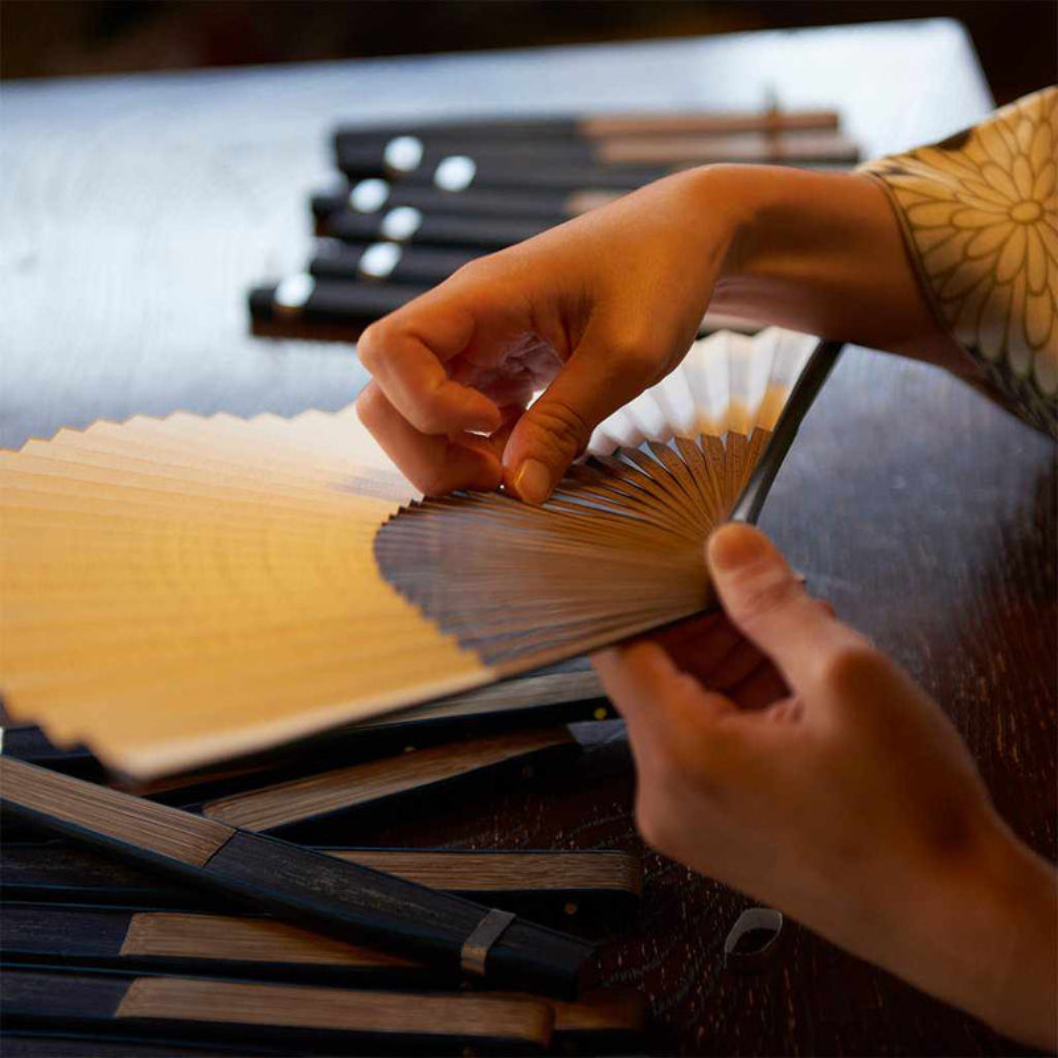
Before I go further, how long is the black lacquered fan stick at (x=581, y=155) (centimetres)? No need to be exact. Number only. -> 20
